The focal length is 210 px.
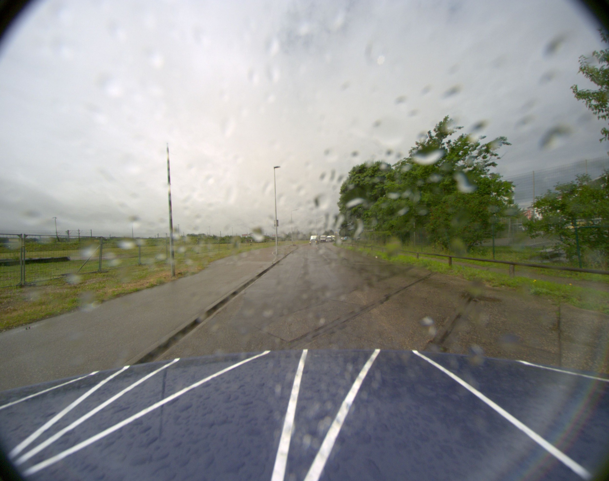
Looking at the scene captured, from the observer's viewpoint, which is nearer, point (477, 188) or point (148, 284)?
point (148, 284)

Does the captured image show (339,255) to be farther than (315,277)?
Yes

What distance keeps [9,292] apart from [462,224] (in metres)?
21.4

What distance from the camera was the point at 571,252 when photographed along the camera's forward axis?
7685mm

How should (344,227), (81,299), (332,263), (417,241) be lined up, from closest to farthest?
(81,299), (332,263), (417,241), (344,227)

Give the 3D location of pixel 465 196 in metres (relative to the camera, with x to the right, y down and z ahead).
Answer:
(10.04, -2.92, 13.42)

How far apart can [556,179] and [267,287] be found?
22.7m

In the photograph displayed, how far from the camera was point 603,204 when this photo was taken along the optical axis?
711cm

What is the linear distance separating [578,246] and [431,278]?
4.67 meters

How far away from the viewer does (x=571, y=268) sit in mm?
7939

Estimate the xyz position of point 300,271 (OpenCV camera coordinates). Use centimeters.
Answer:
(-28, 140, 1054)

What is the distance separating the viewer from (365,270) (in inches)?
409

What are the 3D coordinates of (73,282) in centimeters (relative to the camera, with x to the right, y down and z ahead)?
(-990, 170, 911)

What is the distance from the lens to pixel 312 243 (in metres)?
50.0

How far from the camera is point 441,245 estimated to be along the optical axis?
1366 cm

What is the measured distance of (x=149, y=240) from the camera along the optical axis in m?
15.8

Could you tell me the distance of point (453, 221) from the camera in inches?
535

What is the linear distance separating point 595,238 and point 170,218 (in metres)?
15.5

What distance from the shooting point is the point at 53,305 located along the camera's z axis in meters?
5.59

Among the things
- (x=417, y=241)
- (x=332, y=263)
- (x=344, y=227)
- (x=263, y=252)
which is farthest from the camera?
(x=344, y=227)

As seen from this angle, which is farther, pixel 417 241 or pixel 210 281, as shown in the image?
pixel 417 241

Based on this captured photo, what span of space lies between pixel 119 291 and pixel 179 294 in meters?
2.19

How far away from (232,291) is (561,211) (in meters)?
12.2
